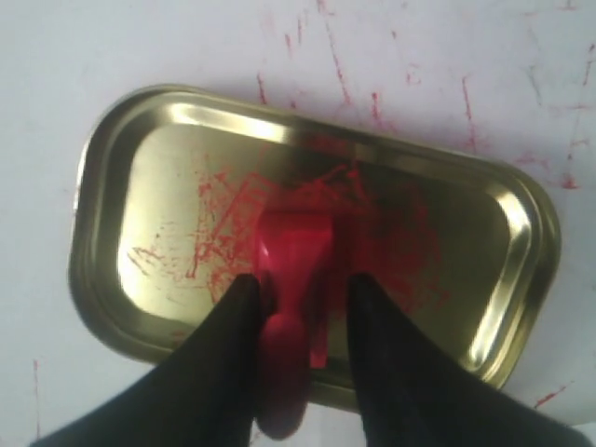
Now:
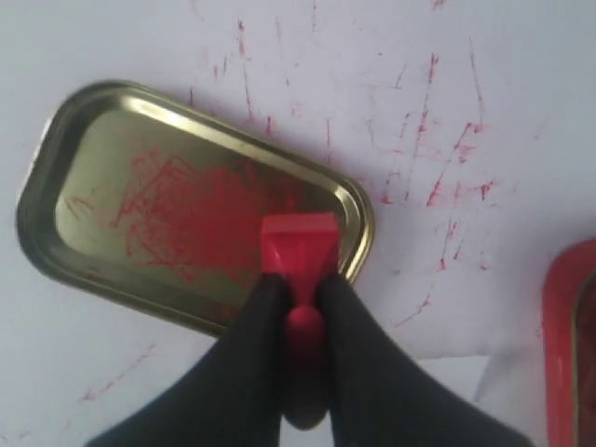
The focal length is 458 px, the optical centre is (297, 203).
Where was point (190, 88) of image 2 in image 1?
[257, 73]
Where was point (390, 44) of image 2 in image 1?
out of view
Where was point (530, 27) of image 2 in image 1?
out of view
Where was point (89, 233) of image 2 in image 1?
[163, 290]
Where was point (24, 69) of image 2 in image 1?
[42, 94]
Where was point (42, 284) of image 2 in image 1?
[120, 358]
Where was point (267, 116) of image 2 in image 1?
[371, 93]
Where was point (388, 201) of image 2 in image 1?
[574, 185]
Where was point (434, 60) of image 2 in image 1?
out of view
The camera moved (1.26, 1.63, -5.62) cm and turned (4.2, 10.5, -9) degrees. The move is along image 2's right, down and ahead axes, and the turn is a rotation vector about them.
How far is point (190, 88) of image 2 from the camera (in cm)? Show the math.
In image 1: (257, 73)
Lens distortion: small
Corrected for the turn = (257, 73) rotated by (-4.2, -10.5, 9) degrees = (191, 94)
Parallax in y = 94 - 88 = 6 px, too small to triangulate
Depth ~ 18.3 cm
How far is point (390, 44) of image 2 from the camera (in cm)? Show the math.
In image 1: out of view, so can't triangulate
Depth ~ 18.8 cm
